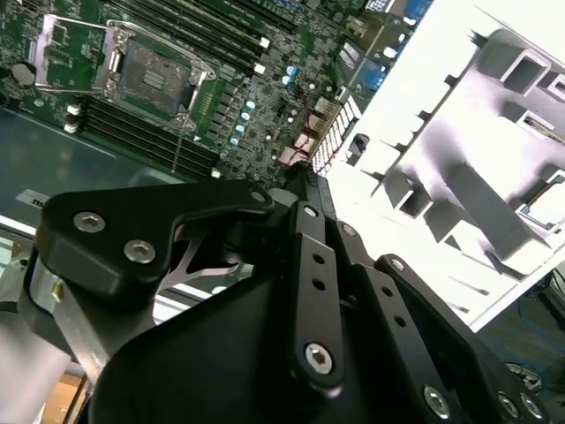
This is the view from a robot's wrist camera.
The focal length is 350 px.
How far away from the viewer does the surface at x=173, y=143 sit? Answer: 36 cm
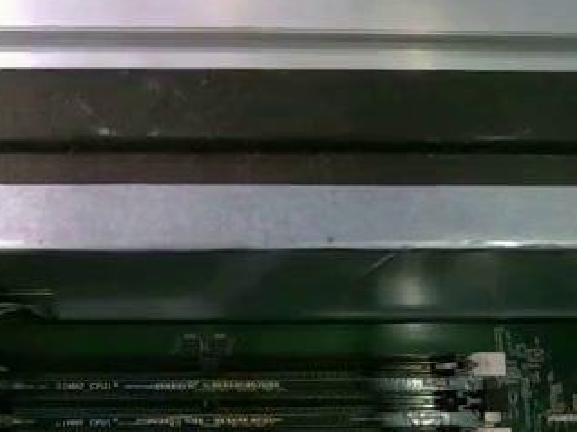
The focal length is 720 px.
How far away from the viewer does the surface at x=306, y=172 sit? Answer: 7 cm
